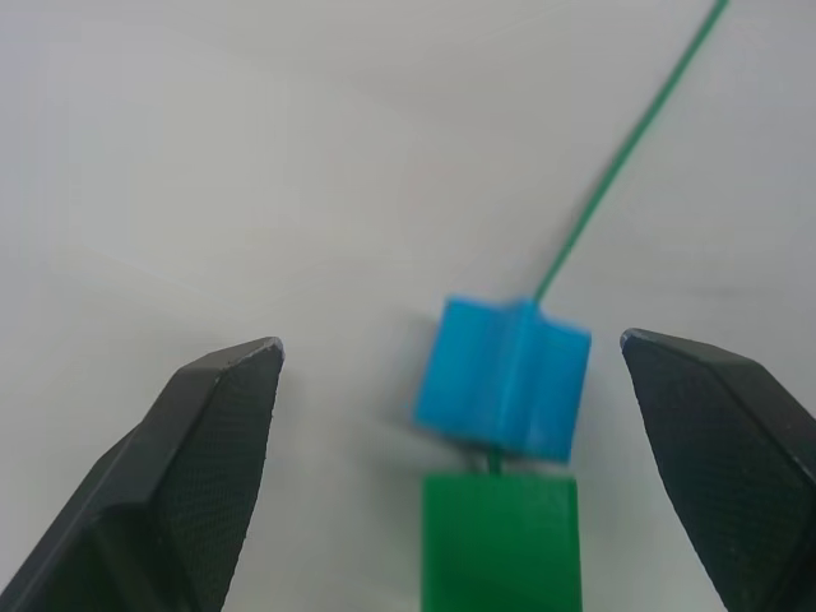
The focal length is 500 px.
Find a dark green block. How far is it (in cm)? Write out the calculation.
Pixel: (500, 539)
Endpoints: (422, 542), (579, 542)
Apparent size = 579 - 422 = 157 px
Physical size ≈ 2.6 cm
Distance from the camera = focal length × physical size / apparent size = 500 × 2.6 / 157 = 8.3 cm
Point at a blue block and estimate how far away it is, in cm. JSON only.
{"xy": [504, 378], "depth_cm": 9.4}
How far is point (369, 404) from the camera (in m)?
0.110
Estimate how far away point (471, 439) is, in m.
0.095
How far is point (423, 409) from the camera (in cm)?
9.7
